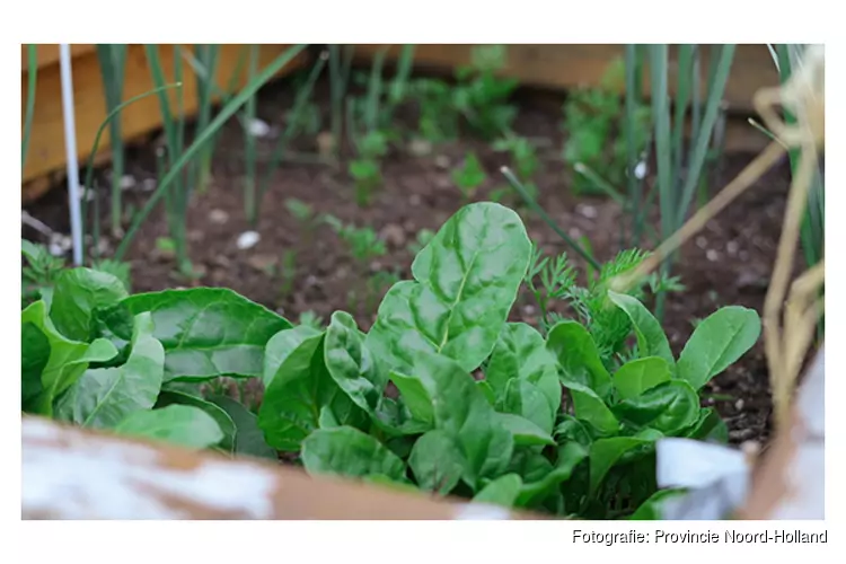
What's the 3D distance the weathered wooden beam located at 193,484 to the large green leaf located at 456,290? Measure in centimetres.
24.4
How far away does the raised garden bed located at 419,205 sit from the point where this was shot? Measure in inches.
57.6
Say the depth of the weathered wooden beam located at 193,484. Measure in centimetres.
70.4
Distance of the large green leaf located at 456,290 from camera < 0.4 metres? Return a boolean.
False
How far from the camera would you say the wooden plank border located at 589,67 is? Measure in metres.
1.650
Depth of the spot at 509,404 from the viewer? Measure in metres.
0.862
